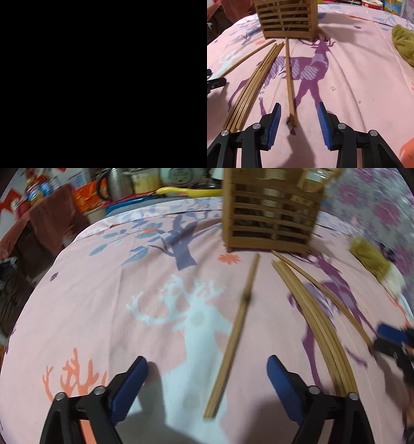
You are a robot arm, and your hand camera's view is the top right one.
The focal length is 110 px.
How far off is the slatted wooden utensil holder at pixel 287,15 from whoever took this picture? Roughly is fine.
0.21 m
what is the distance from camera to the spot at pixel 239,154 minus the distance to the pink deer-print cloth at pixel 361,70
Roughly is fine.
-0.07 m
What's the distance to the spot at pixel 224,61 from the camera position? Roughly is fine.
0.22 m
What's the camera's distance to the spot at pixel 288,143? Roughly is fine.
0.11 m
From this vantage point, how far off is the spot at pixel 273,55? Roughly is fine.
0.21 m
